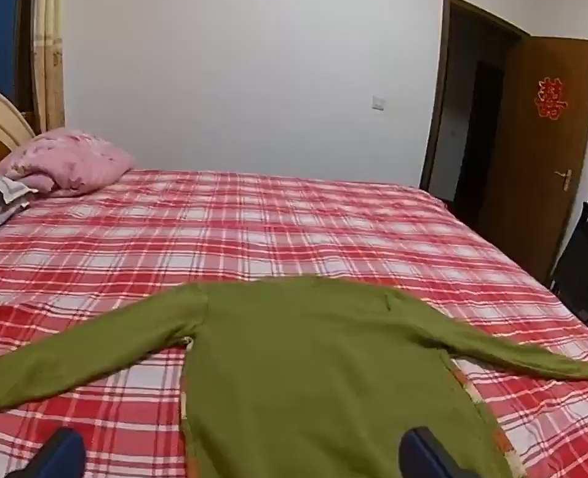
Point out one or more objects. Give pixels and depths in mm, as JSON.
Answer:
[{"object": "green knit sweater", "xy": [313, 395], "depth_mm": 411}, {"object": "open door", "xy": [540, 161], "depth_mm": 2275}, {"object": "red plaid bed", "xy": [190, 235], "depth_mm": 829}]

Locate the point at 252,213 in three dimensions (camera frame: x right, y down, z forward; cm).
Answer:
(-11.4, -7.3, 104.8)

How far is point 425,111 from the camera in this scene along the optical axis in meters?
2.465

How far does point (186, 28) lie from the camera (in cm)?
189.5

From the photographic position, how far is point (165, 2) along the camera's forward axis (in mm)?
1799

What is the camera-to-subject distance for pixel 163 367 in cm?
42.0

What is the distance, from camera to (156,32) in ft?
6.057

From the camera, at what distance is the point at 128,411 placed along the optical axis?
0.341 meters

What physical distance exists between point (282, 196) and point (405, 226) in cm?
41.8

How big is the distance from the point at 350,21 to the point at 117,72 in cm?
143.6

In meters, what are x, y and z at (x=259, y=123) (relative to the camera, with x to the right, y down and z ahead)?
(-0.191, -0.713, 2.225)

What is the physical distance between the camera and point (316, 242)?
35.29 inches

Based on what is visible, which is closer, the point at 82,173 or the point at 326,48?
the point at 82,173

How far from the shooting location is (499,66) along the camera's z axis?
369.8cm

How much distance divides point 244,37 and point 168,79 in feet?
1.668

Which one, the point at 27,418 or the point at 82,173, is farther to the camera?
the point at 82,173

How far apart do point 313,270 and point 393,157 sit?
201.1 cm

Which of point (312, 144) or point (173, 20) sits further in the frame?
point (312, 144)
